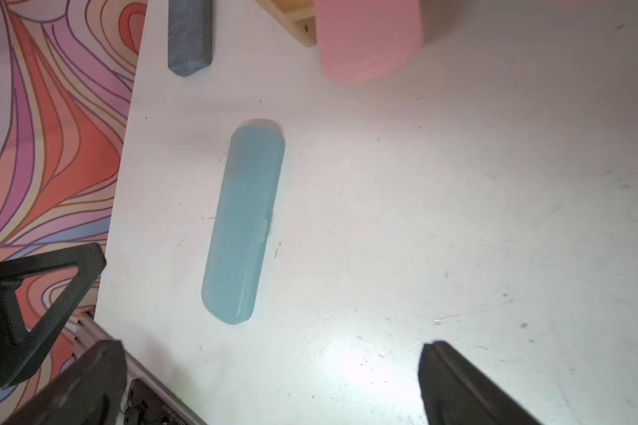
What's the distance from my viewpoint to the pink case at [370, 28] in mm? A rough figure will do. Tell me briefly.
The depth is 226 millimeters.

sideways and vertical correction to aim the gripper at the pink case at [370, 28] in mm? A rough figure will do. Tell me briefly.
Shift it 66 millimeters to the right and 82 millimeters up.

